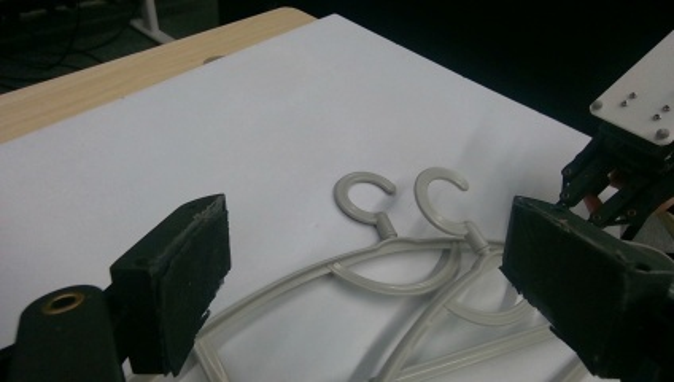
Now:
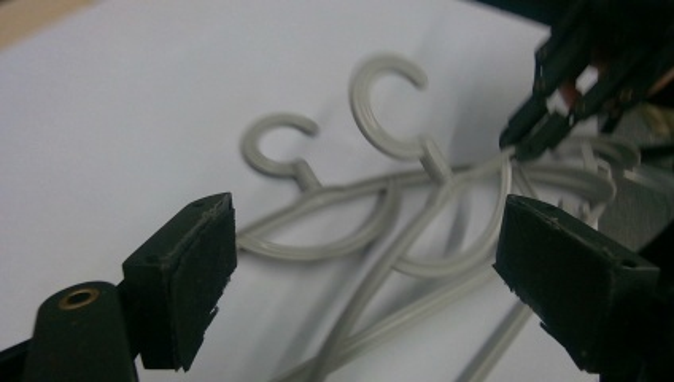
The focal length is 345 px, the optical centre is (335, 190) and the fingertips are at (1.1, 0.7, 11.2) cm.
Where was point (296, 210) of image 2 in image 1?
[375, 252]
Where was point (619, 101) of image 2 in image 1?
[627, 217]
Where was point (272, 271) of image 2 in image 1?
[354, 298]
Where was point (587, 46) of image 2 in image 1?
[603, 171]
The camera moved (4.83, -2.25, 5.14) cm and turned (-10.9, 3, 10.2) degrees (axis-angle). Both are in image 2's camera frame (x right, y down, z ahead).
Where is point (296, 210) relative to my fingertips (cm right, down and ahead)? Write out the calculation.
Match in image 1: (375, 252)
Lens distortion: small
With the camera's turn undone = (375, 252) rotated by (10.9, -3, -10.2) degrees = (361, 180)
Shift in x = 361 - 296 = 65 px
Pixels from centre = 361 - 335 = 26 px
Depth = (focal length * move right - pixels from centre * move ahead) / shift = (345 * 4.83 - 26 * 5.14) / 65 = (1666.35 - 133.64) / 65 = 1532.71 / 65 = 23.6 cm
Right of the camera = (x - centre x) * depth / focal length = (296 - 335) * 23.6 / 345 = -2.7 cm
Down from the camera = (y - centre y) * depth / focal length = (210 - 190) * 23.6 / 345 = 1.4 cm
Offset = (right, down, depth) - fingertips = (-2.7, 1.4, 23.6) - (1.1, 0.7, 11.2) = (-3.8, 0.7, 12.4) cm
Between the fingers? no
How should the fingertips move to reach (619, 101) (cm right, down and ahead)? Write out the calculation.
Match in image 1: (627, 217)
Lens distortion: too large to triangulate
Depth by eye: about 19.4 cm
Right of the camera: about 16.1 cm
Down from the camera: about -5.1 cm
Offset = (right, down, depth) - fingertips = (16.1, -5.1, 19.4) - (1.1, 0.7, 11.2) = (15.0, -5.8, 8.2) cm
Between the fingers? no
